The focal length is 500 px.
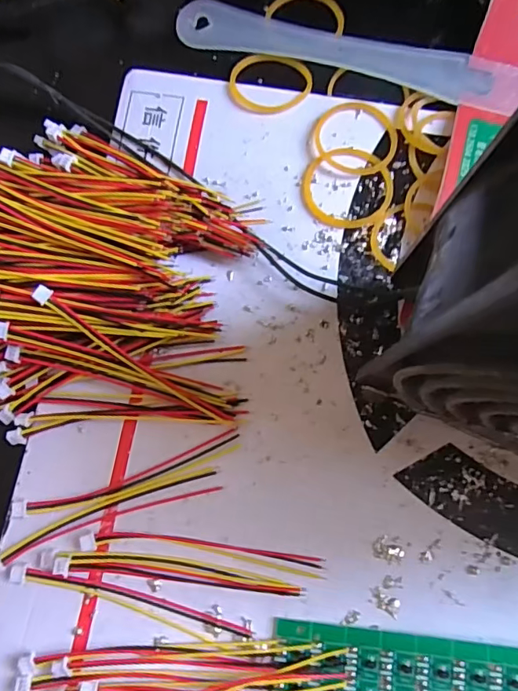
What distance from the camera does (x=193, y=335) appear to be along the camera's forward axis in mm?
165

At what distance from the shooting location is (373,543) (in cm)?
15.2

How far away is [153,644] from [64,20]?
227mm

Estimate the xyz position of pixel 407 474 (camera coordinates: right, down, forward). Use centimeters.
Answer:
(4.7, 4.1, 15.7)

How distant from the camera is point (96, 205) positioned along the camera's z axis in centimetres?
16.3

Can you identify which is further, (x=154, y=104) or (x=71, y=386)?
(x=154, y=104)

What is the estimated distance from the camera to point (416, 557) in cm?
15.1

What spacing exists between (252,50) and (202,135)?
0.133 feet

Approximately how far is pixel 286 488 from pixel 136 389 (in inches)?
2.28

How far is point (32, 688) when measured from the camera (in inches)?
5.54

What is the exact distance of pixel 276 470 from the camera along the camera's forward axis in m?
0.157

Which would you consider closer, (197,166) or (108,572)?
(108,572)

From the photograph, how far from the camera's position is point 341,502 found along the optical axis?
0.155 meters

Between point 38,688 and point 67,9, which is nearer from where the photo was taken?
point 38,688

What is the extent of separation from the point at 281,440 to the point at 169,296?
0.059 metres

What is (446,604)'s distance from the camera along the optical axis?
0.149 metres

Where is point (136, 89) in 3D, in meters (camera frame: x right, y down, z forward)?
(-0.046, -0.096, 0.187)

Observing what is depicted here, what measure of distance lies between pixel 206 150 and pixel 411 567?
155 mm

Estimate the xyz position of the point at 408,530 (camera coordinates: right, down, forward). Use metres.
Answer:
(0.046, 0.057, 0.153)

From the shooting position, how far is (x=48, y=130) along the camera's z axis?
17.9cm

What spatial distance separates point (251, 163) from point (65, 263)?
0.074m
